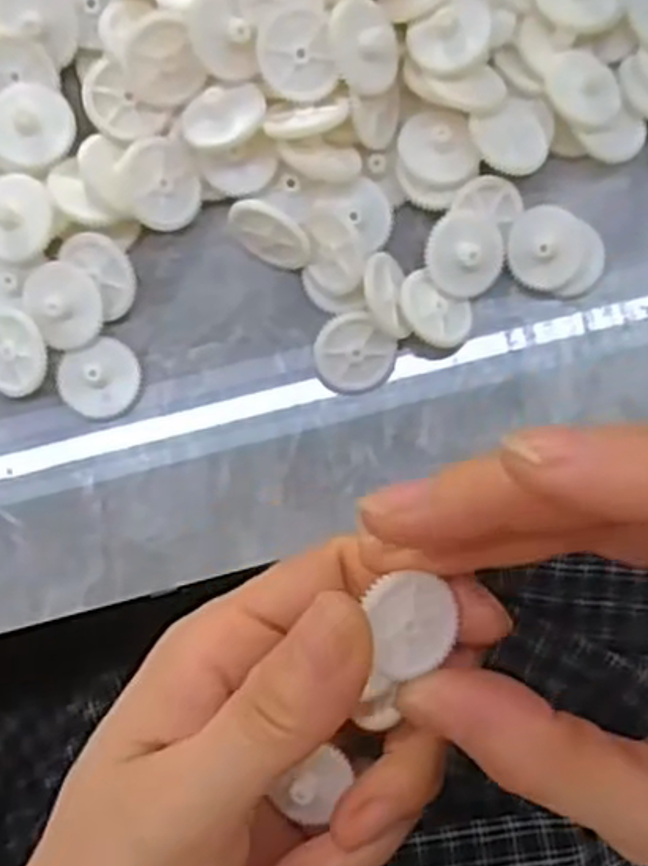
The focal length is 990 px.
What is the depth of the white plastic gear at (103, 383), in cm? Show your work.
Edges: (55, 378), (141, 378)
True size ≈ 2.3 cm
Size in the image = 141 - 55 = 86 px
Depth = focal length · true size / size in the image = 990 · 2.3 / 86 = 26.5 cm
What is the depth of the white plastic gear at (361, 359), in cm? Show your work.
Edges: (313, 351), (398, 351)
True size ≈ 2.3 cm
Size in the image = 398 - 313 = 85 px
Depth = focal length · true size / size in the image = 990 · 2.3 / 85 = 26.8 cm
